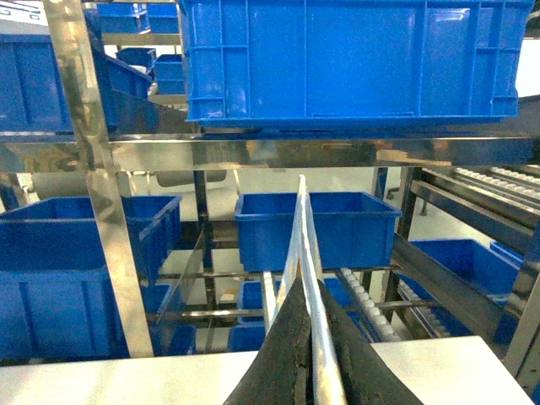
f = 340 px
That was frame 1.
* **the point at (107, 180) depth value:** 40.6 centimetres
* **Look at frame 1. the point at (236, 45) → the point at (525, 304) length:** 60.3 centimetres
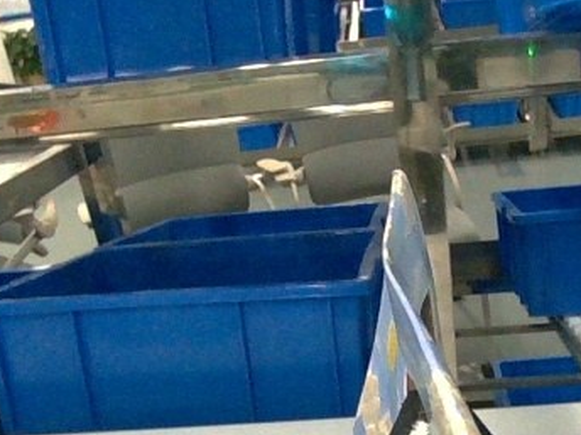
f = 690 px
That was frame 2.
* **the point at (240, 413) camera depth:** 76.1 centimetres
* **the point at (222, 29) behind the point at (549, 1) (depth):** 33.1 centimetres
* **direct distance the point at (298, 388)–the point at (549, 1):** 46.3 centimetres
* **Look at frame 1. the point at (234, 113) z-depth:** 38.7 centimetres
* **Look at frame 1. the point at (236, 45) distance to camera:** 36.7 centimetres
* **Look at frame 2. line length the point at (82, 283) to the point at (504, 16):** 69.8 centimetres
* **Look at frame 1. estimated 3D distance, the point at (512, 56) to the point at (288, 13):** 27.3 centimetres
